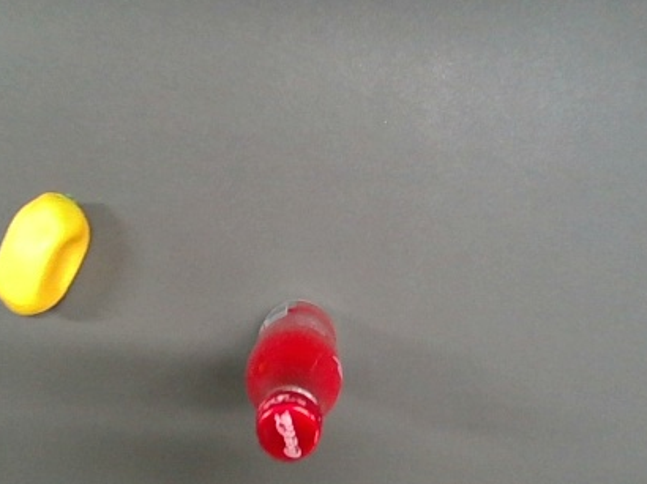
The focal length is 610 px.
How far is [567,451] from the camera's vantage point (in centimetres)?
43.9

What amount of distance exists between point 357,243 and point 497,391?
147 millimetres

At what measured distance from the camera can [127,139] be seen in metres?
0.41

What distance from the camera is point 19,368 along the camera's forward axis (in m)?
0.41

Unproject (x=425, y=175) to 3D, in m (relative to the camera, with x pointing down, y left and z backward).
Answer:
(-0.044, -0.069, -0.423)

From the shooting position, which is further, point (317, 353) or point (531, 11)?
point (531, 11)

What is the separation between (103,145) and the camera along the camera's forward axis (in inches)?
16.18

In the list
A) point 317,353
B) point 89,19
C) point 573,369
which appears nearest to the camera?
point 317,353

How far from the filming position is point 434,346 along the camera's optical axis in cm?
43.0

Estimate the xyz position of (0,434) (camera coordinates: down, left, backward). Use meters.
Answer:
(0.139, 0.234, -0.417)

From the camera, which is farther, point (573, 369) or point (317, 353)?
point (573, 369)

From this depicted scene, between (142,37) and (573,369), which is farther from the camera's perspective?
(573,369)

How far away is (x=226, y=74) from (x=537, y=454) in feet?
1.14

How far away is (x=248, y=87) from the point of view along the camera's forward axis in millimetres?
414

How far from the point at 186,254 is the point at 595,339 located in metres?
0.29

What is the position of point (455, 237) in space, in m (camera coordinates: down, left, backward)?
(-0.003, -0.090, -0.427)

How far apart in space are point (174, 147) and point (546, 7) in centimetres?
26.4

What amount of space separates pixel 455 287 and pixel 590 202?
0.11m

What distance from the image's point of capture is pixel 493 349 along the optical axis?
0.43m

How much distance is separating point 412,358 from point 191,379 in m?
0.16

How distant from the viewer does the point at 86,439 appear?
0.42m

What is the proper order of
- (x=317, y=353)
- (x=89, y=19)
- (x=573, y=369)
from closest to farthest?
(x=317, y=353)
(x=89, y=19)
(x=573, y=369)

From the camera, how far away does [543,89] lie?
0.42 m
